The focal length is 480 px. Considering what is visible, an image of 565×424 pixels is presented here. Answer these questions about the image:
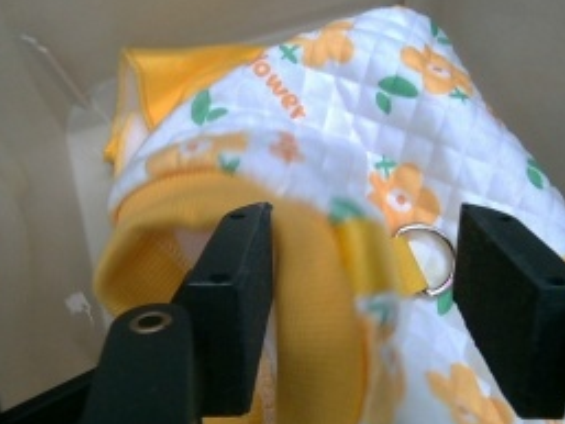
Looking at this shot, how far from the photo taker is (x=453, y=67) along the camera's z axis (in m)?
0.17

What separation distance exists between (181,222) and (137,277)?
0.063ft

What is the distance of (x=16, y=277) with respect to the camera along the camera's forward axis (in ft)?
0.45

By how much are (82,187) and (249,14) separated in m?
0.10

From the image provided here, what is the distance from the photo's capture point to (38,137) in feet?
0.60

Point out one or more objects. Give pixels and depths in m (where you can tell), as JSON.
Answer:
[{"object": "folded quilted cloth", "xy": [403, 139], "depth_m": 0.164}, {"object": "small metal ring", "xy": [427, 258]}]

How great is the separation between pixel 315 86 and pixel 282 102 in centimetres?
1.4

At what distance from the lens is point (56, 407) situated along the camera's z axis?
2.57 inches

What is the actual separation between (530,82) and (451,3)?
0.180 ft

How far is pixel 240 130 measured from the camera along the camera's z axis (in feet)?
0.49

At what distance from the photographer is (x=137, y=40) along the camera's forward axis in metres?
0.20

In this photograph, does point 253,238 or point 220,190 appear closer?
point 253,238

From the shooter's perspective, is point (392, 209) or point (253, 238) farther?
point (392, 209)

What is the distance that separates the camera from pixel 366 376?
9.2 centimetres

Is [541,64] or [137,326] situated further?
[541,64]

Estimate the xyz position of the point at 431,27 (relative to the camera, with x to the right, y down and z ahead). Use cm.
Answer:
(6.0, -7.4, 18.7)

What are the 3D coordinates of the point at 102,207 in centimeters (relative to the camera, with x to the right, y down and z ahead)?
(-6.9, -0.2, 18.9)

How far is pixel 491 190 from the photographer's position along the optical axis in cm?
15.3
